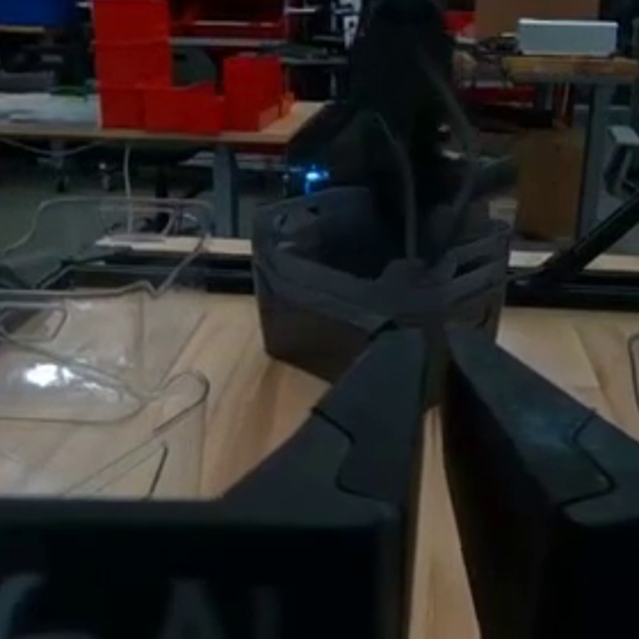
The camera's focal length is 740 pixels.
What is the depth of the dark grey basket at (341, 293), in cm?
59.7
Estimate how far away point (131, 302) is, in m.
0.73
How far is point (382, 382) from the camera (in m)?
0.08
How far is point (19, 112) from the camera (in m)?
2.39
